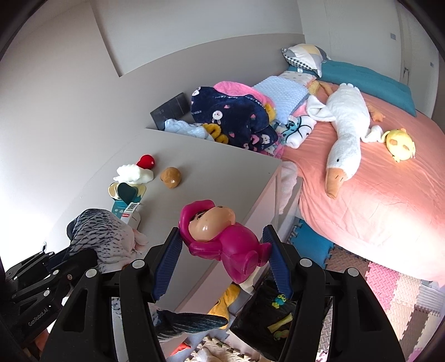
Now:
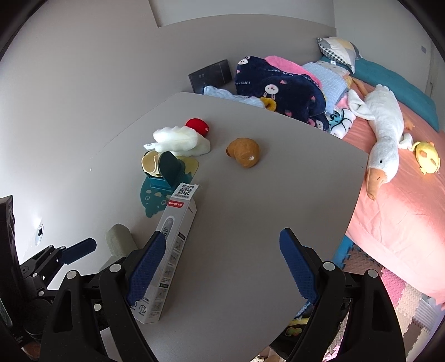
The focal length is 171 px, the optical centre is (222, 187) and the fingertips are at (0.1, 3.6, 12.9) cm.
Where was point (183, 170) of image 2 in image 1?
[136, 194]
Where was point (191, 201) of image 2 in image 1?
[134, 213]
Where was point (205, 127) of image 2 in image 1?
[152, 161]
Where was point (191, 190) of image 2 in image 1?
[134, 206]
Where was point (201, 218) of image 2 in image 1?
[143, 224]
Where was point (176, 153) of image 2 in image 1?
[130, 182]
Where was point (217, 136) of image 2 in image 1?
[160, 166]
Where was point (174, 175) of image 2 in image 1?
[130, 197]
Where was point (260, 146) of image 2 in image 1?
[181, 171]
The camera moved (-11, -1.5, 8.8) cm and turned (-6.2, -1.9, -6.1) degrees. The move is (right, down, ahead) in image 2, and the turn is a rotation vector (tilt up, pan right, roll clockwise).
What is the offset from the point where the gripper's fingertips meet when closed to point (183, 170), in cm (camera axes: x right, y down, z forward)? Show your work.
Same point in image 1: (136, 194)
Lens distortion: too large to triangulate
Depth ≈ 24.0 cm
Right of the camera = (x - centre x) · depth / focal length = (183 - 222) · 24.0 / 171 = -5.5 cm
Down from the camera = (y - centre y) · depth / focal length = (170 - 187) · 24.0 / 171 = -2.4 cm
From the fingertips = (right, down, depth) - fingertips = (-5.5, -2.4, 24.0) - (0.1, 3.6, 12.9) = (-5.6, -6.0, 11.1) cm
Would the fingertips close on that exact spot? no
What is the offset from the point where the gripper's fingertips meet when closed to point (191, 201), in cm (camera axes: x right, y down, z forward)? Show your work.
Same point in image 1: (134, 213)
Lens distortion: too large to triangulate
Depth ≈ 18.3 cm
Right of the camera = (x - centre x) · depth / focal length = (191 - 222) · 18.3 / 171 = -3.3 cm
Down from the camera = (y - centre y) · depth / focal length = (201 - 187) · 18.3 / 171 = 1.5 cm
From the fingertips = (right, down, depth) - fingertips = (-3.3, 1.5, 18.3) - (0.1, 3.6, 12.9) = (-3.4, -2.1, 5.4) cm
Would the fingertips close on that exact spot? no
